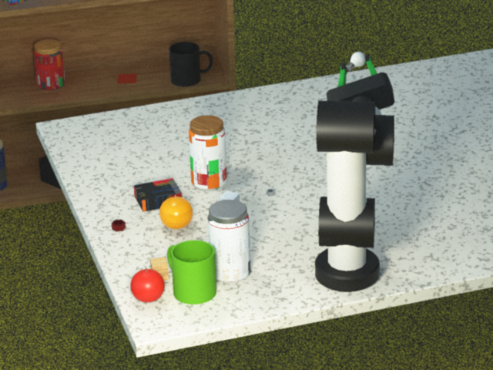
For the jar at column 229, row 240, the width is 0.08 meters.
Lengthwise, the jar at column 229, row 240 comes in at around 0.16 meters.
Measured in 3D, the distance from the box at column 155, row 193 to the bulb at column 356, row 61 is 0.52 meters.
